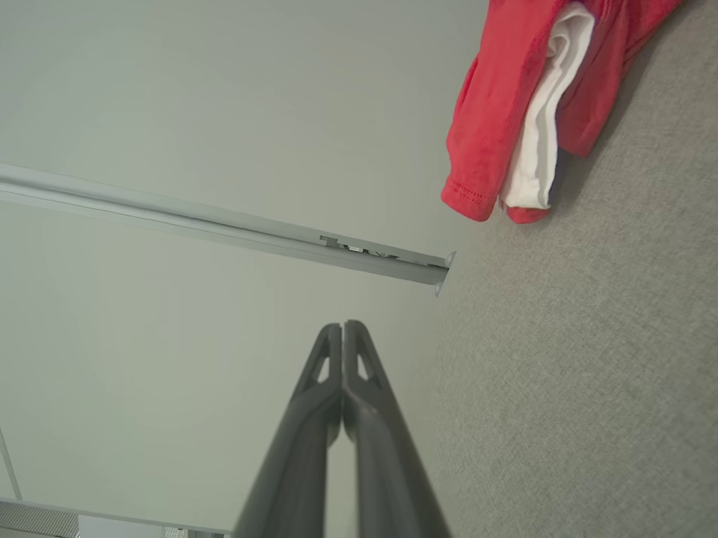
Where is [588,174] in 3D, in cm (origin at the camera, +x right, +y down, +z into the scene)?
(13.2, -5.5, 22.4)

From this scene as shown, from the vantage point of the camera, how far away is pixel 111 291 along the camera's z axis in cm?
75.1

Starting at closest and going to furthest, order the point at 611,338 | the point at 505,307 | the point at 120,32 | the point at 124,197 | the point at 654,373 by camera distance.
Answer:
the point at 654,373 < the point at 611,338 < the point at 505,307 < the point at 120,32 < the point at 124,197

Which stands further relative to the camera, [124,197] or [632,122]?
[124,197]

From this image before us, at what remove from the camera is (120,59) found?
59.1 centimetres

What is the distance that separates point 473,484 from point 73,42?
81.0 cm

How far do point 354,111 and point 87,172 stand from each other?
19.77 inches

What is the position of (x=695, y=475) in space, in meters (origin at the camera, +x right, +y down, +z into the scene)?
(0.120, 0.073, 0.127)

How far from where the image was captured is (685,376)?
0.140 meters

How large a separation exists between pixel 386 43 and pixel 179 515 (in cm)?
130.4

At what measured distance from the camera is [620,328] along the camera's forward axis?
0.569ft

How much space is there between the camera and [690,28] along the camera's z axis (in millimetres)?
178

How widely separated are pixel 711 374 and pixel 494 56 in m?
0.215

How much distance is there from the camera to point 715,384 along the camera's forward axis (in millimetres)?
130

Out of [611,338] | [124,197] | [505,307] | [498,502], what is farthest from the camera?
[124,197]

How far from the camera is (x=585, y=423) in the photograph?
0.578 ft

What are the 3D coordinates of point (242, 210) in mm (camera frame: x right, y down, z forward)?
(-224, -113, 707)

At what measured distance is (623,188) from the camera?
0.195 m

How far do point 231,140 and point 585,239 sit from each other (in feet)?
1.973

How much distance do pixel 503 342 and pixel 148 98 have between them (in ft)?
2.199

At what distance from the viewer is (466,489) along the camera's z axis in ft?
0.841

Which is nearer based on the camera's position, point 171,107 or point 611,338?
point 611,338

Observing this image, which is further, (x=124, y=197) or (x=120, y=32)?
(x=124, y=197)
